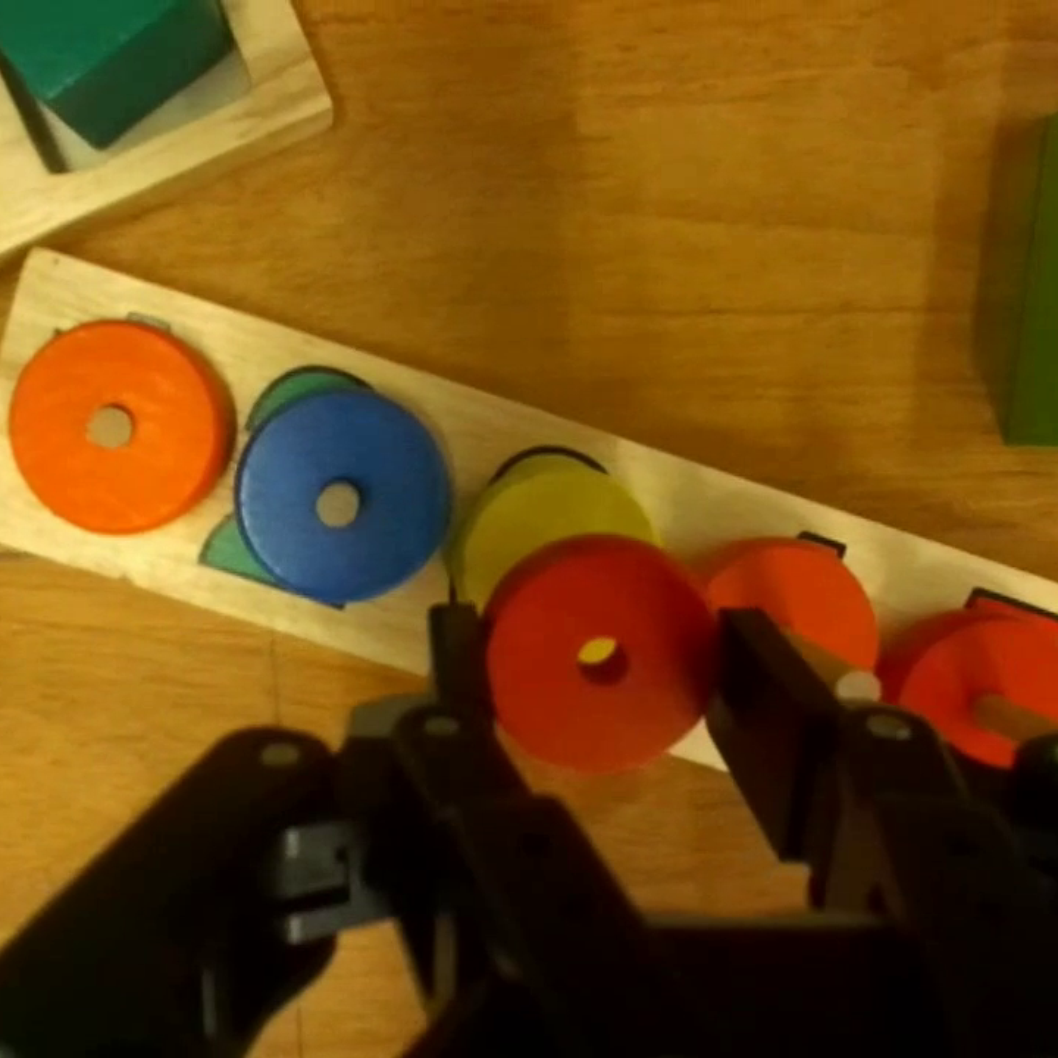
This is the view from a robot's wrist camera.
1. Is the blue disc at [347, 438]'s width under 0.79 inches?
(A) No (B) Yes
(A) No
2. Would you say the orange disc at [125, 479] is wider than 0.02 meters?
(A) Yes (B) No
(A) Yes
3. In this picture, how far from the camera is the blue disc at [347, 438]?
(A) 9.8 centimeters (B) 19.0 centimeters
(B) 19.0 centimeters
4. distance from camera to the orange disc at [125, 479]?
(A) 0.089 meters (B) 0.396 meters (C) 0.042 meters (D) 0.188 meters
(D) 0.188 meters
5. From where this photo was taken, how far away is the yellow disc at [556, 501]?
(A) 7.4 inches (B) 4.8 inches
(A) 7.4 inches
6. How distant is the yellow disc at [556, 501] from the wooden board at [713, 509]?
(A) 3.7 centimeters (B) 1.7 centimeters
(A) 3.7 centimeters
